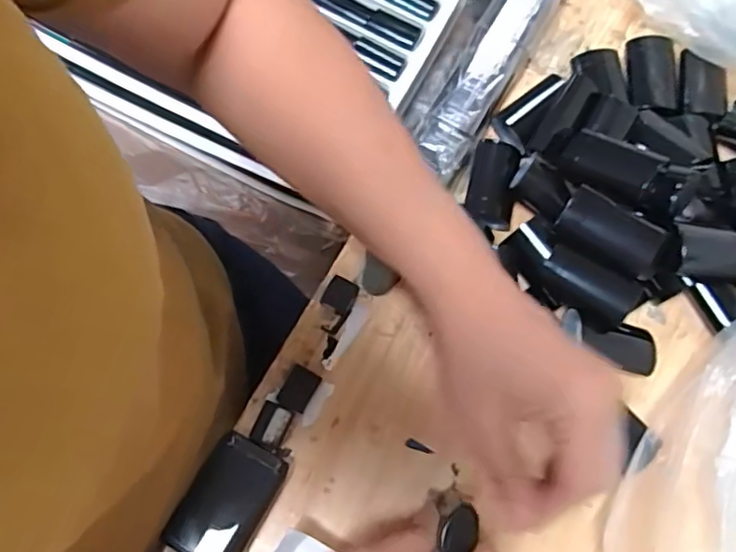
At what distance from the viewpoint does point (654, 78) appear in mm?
479

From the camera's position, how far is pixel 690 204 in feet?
1.29

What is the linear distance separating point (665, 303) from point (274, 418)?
0.27 m

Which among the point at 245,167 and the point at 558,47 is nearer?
the point at 558,47

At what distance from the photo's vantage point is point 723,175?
0.43 meters

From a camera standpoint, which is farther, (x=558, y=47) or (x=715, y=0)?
(x=558, y=47)

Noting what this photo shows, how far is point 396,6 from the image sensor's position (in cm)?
73.8

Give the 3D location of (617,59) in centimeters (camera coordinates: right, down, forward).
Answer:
(17.8, -15.3, 44.8)

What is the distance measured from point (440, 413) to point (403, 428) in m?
0.03

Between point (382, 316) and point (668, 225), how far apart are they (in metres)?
0.18

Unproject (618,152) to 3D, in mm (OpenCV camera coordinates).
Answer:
(157, -77, 390)

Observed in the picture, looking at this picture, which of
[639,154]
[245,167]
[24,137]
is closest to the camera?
[24,137]

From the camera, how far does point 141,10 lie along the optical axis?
270mm

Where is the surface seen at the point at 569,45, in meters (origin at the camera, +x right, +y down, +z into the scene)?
(0.150, -0.171, 0.469)

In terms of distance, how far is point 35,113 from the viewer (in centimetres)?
18.5

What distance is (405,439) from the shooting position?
1.225ft

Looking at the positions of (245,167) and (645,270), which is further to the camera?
(245,167)

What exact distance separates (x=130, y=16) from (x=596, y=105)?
297 millimetres

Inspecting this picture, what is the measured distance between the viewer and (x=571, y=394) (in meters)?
0.26

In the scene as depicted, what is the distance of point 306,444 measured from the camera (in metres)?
0.37

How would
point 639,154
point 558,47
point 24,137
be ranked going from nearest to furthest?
point 24,137
point 639,154
point 558,47

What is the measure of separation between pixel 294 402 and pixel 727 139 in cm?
35.4

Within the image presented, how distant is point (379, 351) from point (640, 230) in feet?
0.58
